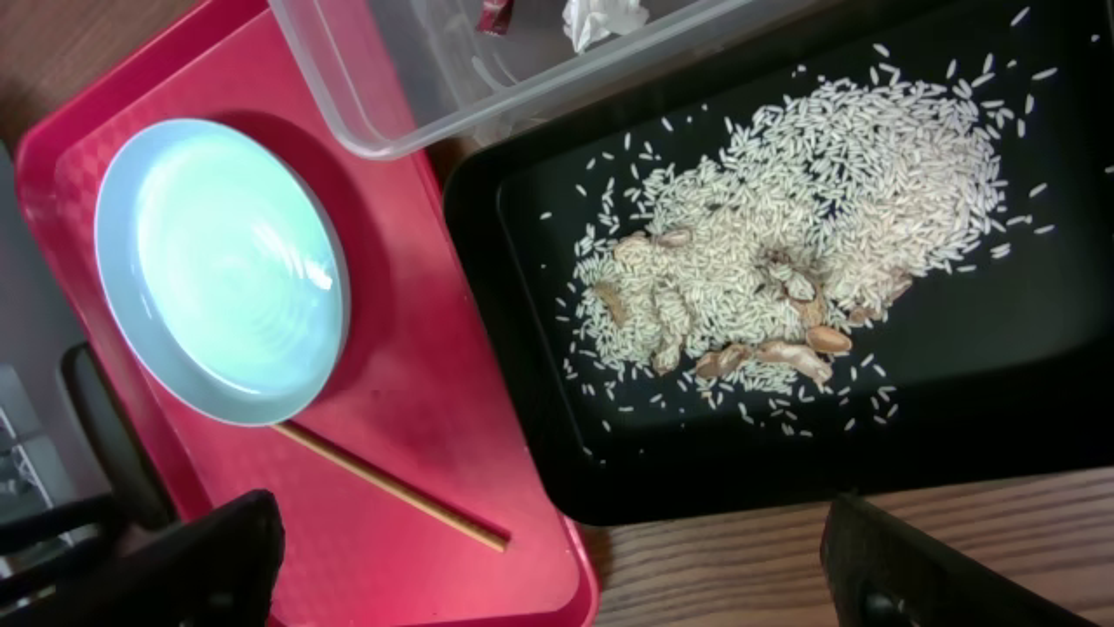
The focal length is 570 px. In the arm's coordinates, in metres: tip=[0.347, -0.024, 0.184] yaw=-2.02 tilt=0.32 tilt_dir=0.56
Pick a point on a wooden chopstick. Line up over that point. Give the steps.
Wooden chopstick: at (357, 467)
Spot straight below the gripper: (662, 287)
Offset right in the picture ≈ -0.186 m
Offset up in the picture ≈ -0.130 m
Picture right, in the arm's axes = (cos(yaw), sin(yaw)) = (cos(-2.02), sin(-2.02)) = (-0.434, -0.901)
Picture up, in the arm's axes = (-sin(yaw), cos(yaw)) = (0.901, -0.434)
Move = offset right · picture right + offset up · picture up = -0.186 · (-0.434, -0.901) + (-0.130) · (0.901, -0.434) = (-0.036, 0.224) m
Goal = tip + move = (0.347, -0.024) + (-0.036, 0.224) = (0.311, 0.200) m
Length of the move = √((-0.036)² + 0.224²) = 0.227 m
Already lined up (within 0.02 m)? 0.227 ≥ 0.02, so no
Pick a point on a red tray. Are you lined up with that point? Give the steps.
Red tray: at (380, 568)
Spot straight below the gripper: (662, 287)
Offset right in the picture ≈ -0.179 m
Offset up in the picture ≈ -0.209 m
Picture right, in the arm's axes = (cos(yaw), sin(yaw)) = (cos(-2.02), sin(-2.02)) = (-0.434, -0.901)
Picture up, in the arm's axes = (-sin(yaw), cos(yaw)) = (0.901, -0.434)
Move = offset right · picture right + offset up · picture up = -0.179 · (-0.434, -0.901) + (-0.209) · (0.901, -0.434) = (-0.111, 0.252) m
Goal = tip + move = (0.347, -0.024) + (-0.111, 0.252) = (0.236, 0.228) m
Length of the move = √((-0.111)² + 0.252²) = 0.275 m
Lined up (within 0.02 m)? 0.275 ≥ 0.02, so no
